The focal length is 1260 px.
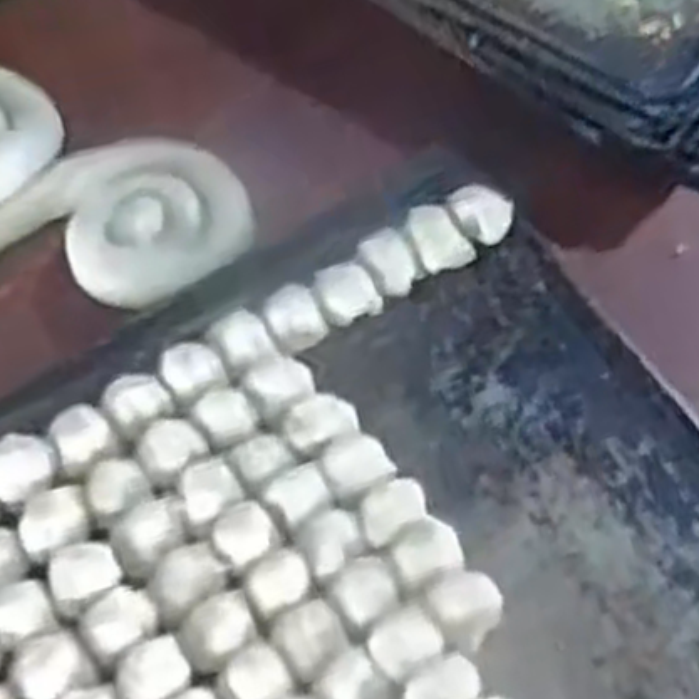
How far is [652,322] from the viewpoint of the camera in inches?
23.54

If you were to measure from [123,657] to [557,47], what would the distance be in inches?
13.60

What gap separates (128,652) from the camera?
49.4 centimetres

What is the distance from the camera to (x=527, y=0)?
24.50 inches

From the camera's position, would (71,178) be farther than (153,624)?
Yes

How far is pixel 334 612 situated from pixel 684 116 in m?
0.290

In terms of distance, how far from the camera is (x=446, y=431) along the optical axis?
549 millimetres

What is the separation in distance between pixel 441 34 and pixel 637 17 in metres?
0.101

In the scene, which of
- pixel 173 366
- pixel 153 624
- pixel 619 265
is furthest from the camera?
pixel 619 265

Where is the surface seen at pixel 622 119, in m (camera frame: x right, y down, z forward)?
(0.134, -0.113, 0.606)

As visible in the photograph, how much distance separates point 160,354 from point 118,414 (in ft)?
0.106

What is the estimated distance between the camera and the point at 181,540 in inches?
20.26

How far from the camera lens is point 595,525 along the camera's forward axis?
1.725 feet

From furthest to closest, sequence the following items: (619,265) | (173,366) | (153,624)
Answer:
(619,265)
(173,366)
(153,624)

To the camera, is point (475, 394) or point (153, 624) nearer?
point (153, 624)

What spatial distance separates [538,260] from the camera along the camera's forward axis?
587 mm

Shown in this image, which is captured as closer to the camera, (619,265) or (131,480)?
(131,480)

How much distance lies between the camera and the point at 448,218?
58.2cm

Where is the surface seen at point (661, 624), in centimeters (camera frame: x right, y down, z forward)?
(12.5, 11.0, 50.4)

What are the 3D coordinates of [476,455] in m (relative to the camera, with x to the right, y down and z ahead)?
(0.055, 0.045, 0.543)

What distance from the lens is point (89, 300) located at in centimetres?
61.0

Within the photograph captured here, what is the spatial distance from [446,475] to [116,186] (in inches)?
8.76

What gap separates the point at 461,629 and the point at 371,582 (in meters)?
0.041
